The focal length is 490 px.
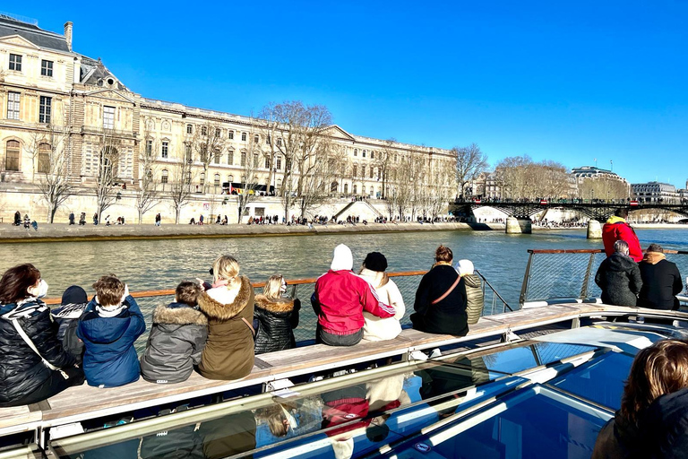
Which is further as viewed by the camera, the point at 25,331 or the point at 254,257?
the point at 254,257

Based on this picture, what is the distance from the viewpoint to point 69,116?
41156 millimetres

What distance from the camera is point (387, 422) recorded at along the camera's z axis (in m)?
2.46

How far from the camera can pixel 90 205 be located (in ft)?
123

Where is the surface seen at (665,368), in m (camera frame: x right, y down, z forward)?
(1.00, 0.43, 1.53)

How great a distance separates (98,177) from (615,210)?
183ft

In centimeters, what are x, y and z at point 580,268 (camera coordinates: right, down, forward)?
(400, 66, 834)

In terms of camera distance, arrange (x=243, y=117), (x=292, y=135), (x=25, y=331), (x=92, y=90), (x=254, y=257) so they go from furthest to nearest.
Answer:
(x=243, y=117) > (x=292, y=135) > (x=92, y=90) > (x=254, y=257) > (x=25, y=331)

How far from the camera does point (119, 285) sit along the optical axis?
320cm

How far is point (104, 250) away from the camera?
25188mm

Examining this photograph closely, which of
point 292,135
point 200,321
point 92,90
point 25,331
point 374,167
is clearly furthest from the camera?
point 374,167

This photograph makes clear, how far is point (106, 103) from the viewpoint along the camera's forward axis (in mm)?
42188

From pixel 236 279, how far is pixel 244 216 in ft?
143

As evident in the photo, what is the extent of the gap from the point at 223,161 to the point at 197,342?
59.6m

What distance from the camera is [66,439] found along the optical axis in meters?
2.36

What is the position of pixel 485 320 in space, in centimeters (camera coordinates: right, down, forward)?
(159, 103, 555)

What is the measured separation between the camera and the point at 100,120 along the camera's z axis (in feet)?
138

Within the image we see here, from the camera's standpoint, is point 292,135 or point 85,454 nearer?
point 85,454

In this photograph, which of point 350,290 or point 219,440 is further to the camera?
point 350,290

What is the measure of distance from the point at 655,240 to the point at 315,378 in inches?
2322

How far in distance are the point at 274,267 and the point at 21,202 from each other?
24.3 meters

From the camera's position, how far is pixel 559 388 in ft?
9.26

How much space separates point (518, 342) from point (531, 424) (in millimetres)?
1972
